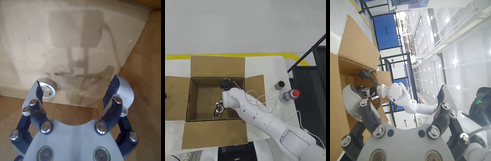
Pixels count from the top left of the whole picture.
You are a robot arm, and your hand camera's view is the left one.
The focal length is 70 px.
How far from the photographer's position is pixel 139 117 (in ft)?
0.288

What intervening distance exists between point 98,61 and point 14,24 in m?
0.134

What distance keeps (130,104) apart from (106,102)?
2.6 centimetres

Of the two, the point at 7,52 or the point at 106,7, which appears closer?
the point at 106,7

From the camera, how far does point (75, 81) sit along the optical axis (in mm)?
150

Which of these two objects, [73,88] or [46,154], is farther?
[73,88]

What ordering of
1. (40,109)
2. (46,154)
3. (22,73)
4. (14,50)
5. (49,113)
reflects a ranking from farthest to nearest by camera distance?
(49,113)
(22,73)
(14,50)
(40,109)
(46,154)

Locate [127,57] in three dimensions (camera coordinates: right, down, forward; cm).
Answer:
(7.6, -3.8, 12.0)

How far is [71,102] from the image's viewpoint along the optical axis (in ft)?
0.653

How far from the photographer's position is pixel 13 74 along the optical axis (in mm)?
139

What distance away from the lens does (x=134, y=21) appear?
3.52 inches

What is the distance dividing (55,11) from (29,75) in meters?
0.122

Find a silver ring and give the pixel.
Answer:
(53, 90)

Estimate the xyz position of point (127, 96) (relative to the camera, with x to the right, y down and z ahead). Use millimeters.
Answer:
(51, 18, 82)

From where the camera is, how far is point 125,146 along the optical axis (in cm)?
6.0

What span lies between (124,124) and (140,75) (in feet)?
0.210

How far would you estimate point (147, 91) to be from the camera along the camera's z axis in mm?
83

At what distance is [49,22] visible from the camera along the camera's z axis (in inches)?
3.42
